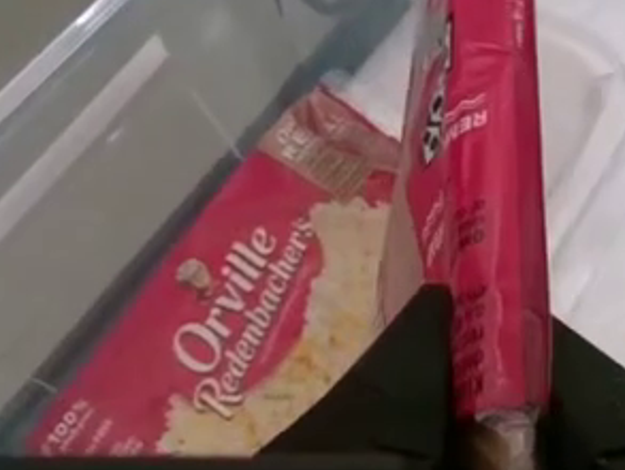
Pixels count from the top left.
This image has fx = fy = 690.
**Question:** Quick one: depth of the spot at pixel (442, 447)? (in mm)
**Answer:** 63 mm

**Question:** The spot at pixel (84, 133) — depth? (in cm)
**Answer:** 27.1 cm

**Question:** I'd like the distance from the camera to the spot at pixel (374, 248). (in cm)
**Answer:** 24.7 cm

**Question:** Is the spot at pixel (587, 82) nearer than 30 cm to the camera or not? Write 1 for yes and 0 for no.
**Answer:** 1

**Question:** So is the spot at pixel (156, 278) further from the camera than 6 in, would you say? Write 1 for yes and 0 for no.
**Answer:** 1

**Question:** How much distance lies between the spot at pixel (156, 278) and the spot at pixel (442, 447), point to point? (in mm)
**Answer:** 208 mm

